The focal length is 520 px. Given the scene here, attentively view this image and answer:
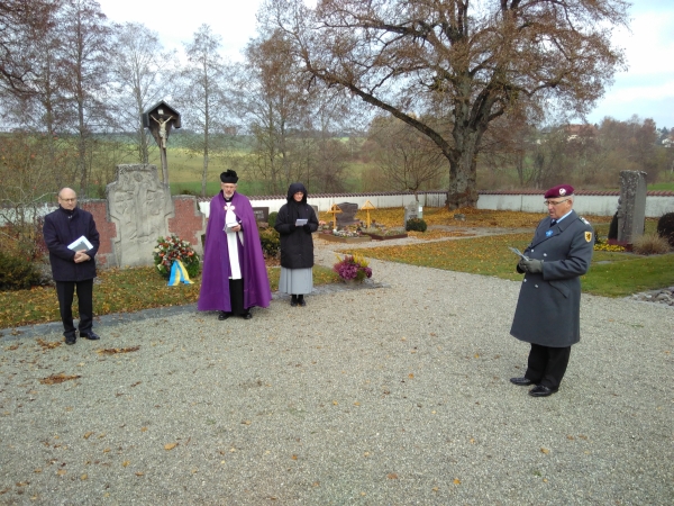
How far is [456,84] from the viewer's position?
20.8 metres

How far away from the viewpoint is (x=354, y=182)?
36.7m

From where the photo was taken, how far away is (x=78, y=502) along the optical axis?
311 centimetres

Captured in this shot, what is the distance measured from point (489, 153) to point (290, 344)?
1136 inches

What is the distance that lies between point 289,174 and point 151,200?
23169 mm

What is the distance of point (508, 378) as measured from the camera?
5.07 metres

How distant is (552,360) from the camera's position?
15.1ft

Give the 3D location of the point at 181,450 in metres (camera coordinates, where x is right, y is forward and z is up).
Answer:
(-1.10, 3.69, -1.39)

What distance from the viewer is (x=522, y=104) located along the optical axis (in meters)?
20.8

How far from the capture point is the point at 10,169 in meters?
10.6

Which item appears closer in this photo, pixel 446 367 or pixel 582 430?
pixel 582 430

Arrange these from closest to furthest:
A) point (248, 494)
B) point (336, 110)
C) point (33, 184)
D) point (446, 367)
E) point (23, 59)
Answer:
1. point (248, 494)
2. point (446, 367)
3. point (33, 184)
4. point (23, 59)
5. point (336, 110)

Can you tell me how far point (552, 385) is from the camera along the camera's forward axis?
4.65 meters

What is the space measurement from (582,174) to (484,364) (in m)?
37.9

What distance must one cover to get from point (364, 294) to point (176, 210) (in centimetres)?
530

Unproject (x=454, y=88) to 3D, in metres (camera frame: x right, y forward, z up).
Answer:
(4.65, 20.67, 6.52)

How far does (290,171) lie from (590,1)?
1979 centimetres

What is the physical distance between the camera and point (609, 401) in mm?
4535

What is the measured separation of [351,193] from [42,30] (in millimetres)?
18243

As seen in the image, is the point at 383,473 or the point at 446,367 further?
the point at 446,367

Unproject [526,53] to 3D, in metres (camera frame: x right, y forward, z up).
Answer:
(6.83, 18.83, 7.20)

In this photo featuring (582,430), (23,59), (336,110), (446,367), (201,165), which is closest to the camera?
(582,430)

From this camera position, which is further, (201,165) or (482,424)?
(201,165)
